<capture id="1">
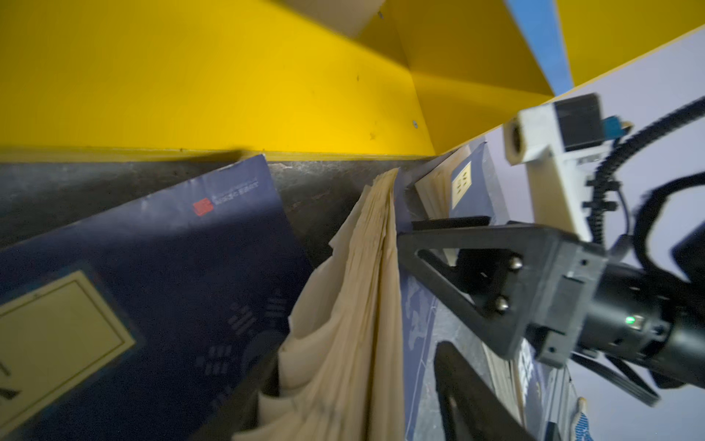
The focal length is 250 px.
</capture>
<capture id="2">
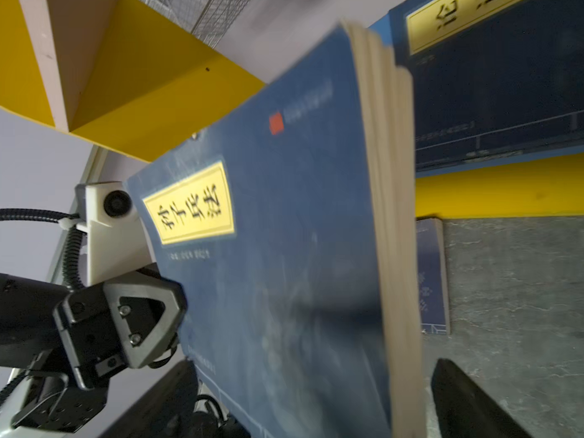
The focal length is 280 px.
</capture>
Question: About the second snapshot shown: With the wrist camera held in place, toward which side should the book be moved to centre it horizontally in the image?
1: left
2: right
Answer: 1

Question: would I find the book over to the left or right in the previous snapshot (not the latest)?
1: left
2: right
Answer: 1

